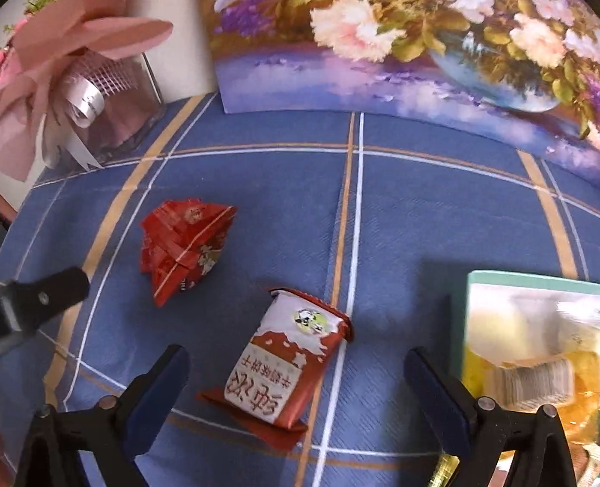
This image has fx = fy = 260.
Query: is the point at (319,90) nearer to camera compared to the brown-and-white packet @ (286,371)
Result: No
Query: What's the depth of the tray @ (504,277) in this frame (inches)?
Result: It's about 4.6in away.
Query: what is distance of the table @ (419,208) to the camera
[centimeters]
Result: I'd estimate 18.2cm.
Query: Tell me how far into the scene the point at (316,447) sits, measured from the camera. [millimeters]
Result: The point at (316,447) sits about 109mm away.
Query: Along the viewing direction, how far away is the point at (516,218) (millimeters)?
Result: The camera is 169mm from the point at (516,218).
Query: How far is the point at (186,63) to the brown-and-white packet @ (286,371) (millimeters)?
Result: Straight line: 405mm.
